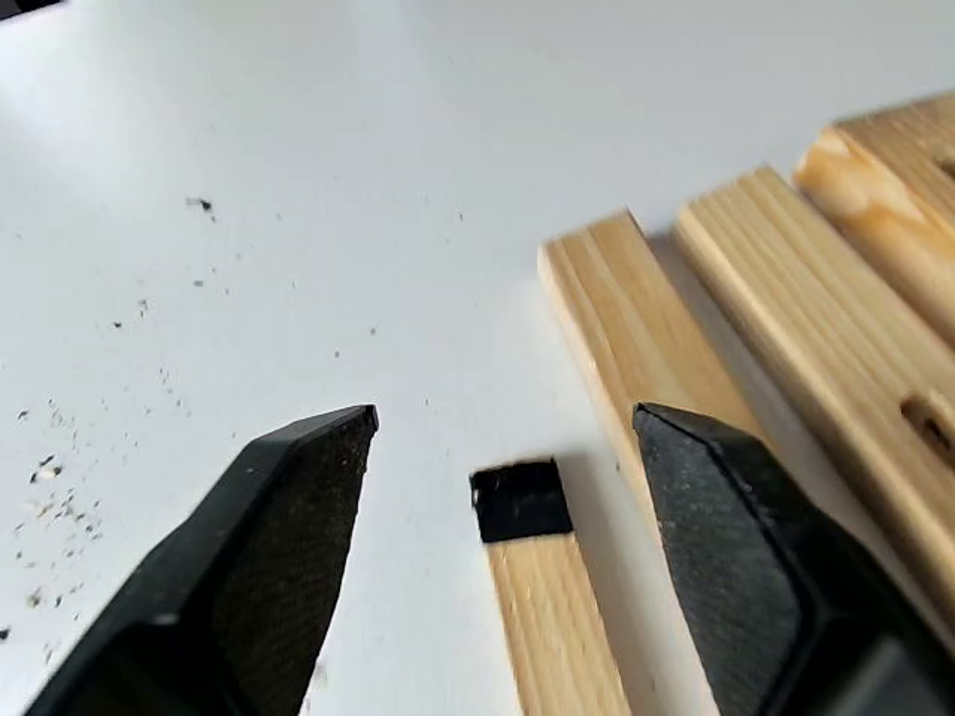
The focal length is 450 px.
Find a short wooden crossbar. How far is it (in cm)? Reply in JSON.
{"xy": [557, 628], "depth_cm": 11.9}
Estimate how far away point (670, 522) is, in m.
0.08
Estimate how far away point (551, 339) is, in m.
0.17
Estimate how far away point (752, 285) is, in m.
0.15
